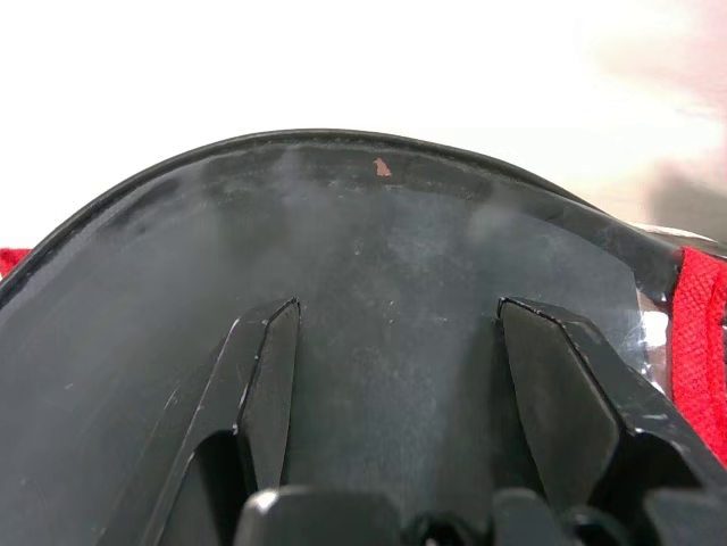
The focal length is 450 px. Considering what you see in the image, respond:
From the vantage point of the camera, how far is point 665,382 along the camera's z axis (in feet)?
0.320

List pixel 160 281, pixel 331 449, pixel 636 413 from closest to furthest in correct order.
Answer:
pixel 636 413 → pixel 331 449 → pixel 160 281

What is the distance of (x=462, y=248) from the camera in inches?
4.86

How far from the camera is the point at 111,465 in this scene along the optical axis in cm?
9.3

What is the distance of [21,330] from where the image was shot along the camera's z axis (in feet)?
0.368

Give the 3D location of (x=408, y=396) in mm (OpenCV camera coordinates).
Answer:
(10, 27, 100)

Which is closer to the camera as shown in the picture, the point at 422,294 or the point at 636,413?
the point at 636,413

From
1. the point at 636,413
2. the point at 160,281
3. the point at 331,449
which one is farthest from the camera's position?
the point at 160,281

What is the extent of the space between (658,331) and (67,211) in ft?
0.604

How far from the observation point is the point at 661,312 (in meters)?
0.107

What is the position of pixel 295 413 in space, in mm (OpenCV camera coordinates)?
(-15, 30, 98)

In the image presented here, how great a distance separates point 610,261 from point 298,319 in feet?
0.269

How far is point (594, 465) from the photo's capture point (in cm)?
6.5

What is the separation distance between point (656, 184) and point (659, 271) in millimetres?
71

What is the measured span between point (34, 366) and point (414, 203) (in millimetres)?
107

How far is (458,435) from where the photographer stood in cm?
9.5

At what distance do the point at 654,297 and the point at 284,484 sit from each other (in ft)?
0.321

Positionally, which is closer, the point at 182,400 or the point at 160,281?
the point at 182,400

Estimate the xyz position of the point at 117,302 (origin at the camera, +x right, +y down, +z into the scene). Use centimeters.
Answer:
(-6.6, 0.7, 11.9)

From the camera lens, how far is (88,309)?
117 mm

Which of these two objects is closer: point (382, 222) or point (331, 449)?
point (331, 449)

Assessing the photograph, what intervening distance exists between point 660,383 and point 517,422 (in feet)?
0.111

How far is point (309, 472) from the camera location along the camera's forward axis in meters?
0.092
